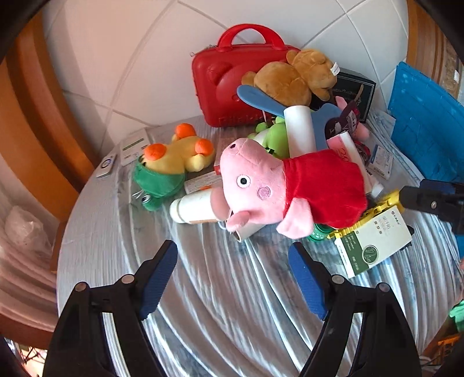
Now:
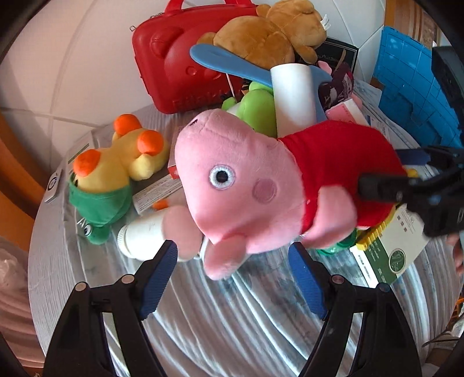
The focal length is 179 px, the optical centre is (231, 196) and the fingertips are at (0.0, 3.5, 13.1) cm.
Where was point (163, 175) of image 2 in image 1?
[209, 171]
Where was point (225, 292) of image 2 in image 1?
[238, 253]
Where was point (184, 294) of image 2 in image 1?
[209, 251]
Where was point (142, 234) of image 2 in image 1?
[194, 203]
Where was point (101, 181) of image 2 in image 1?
[165, 166]
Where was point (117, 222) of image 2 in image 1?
[170, 197]
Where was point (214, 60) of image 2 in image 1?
[252, 99]
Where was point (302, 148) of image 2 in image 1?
[292, 170]
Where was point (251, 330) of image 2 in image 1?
[251, 284]
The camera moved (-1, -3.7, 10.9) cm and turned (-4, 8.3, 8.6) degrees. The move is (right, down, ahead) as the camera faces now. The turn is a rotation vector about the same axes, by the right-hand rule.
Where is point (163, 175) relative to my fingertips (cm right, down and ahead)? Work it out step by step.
In image 1: (209, 171)
Lens distortion: too large to triangulate
Depth by eye ≈ 24.9 cm
Right of the camera ≈ -9.9 cm
Down from the camera ≈ -3.1 cm
Offset = (right, down, depth) − fingertips = (-9.9, -3.1, 24.9) − (0.0, 3.5, 13.1) = (-9.9, -6.6, 11.8) cm
If I closed now, would that point be between the fingertips? no
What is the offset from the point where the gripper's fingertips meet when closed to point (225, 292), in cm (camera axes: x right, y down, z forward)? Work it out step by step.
In image 1: (238, 253)
Lens distortion: too large to triangulate
Depth by eye ≈ 18.6 cm
Right of the camera ≈ -0.7 cm
Down from the camera ≈ 11.1 cm
Offset = (right, down, depth) − fingertips = (-0.7, 11.1, 18.6) − (0.0, 3.5, 13.1) = (-0.7, 7.6, 5.5) cm
If I closed now, would that point be between the fingertips? no
